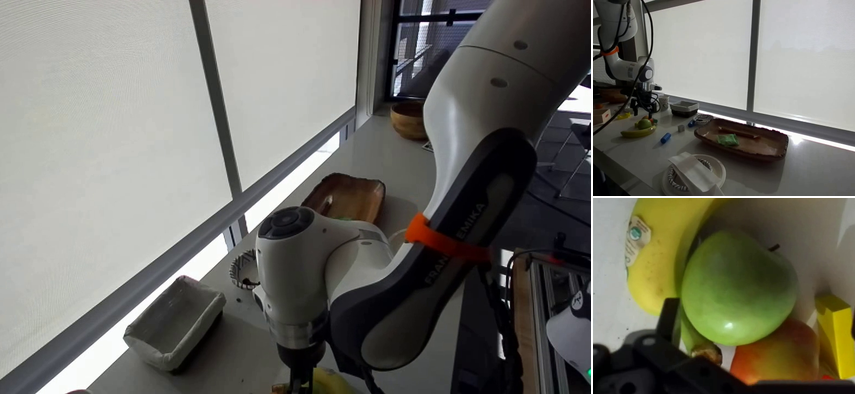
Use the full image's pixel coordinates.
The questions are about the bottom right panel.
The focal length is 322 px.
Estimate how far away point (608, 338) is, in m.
0.24
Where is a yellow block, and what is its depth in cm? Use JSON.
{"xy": [841, 334], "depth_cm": 23.9}
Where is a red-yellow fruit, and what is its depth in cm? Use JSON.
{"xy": [779, 353], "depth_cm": 20.0}
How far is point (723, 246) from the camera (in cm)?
18.9
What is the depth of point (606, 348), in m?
0.11
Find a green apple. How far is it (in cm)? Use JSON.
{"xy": [740, 288], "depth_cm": 18.2}
